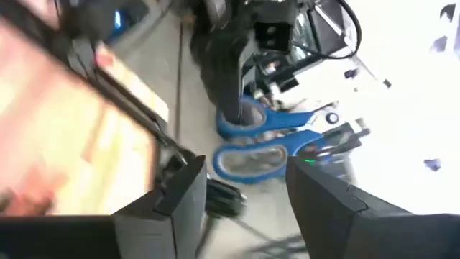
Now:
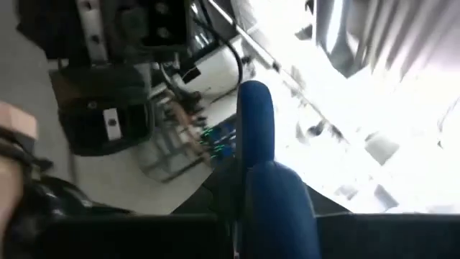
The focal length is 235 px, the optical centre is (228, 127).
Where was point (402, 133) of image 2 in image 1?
out of view
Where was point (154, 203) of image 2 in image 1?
hidden
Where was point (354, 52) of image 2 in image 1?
out of view
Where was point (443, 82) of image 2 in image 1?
out of view
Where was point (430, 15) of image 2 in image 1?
out of view
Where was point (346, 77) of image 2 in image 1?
out of view
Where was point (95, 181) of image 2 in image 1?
hidden
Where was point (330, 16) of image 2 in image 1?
out of view
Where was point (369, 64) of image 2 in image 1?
out of view
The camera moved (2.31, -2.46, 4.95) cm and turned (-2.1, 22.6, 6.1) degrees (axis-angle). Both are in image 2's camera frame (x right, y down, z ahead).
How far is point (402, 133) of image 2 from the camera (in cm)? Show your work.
Same point in image 1: out of view, so can't triangulate
Depth by eye ≈ 295.1 cm
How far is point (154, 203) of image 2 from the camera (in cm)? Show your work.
Same point in image 1: hidden, so can't triangulate
Depth by eye ≈ 315.5 cm
